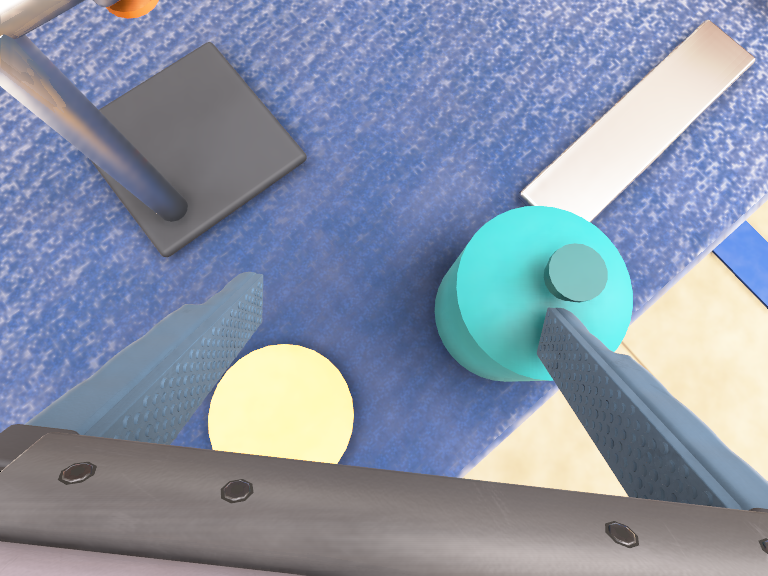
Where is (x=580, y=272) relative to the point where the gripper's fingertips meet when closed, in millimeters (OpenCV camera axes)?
(77, -19, -12)

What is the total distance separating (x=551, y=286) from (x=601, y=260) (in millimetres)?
25

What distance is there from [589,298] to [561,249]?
2.4cm

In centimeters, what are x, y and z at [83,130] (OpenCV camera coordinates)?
(-13.2, -6.9, 19.8)

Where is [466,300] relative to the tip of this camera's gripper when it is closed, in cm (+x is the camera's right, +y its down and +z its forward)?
(3.3, -0.6, 1.9)

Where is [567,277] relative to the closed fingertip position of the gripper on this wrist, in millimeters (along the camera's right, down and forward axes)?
(71, -17, -13)

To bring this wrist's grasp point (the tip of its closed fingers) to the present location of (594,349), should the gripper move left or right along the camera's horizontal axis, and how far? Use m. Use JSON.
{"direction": "right", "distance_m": 0.068}

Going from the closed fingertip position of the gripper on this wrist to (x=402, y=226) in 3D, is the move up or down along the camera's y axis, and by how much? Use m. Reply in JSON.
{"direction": "up", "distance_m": 0.055}

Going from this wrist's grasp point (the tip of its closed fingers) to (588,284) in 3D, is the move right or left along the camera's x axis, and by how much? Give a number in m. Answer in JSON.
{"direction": "right", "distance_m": 0.080}

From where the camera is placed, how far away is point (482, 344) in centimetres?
22.4

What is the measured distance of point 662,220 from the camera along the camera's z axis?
12.76 inches

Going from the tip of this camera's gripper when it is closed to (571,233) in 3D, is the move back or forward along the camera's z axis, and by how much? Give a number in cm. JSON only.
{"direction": "forward", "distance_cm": 2.1}

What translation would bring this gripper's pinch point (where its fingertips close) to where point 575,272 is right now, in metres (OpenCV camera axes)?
(0.075, -0.019, -0.012)

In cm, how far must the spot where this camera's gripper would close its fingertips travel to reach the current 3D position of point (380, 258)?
10.8

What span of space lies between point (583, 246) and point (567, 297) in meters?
0.025

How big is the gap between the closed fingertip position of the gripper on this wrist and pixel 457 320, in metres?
0.044

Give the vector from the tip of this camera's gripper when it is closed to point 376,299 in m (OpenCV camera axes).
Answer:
(-0.014, -0.005, 0.096)

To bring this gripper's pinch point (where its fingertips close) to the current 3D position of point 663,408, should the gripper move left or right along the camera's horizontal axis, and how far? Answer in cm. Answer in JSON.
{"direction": "right", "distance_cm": 7.0}

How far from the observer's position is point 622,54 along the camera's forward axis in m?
0.352

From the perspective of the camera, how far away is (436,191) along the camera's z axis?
32.2 cm
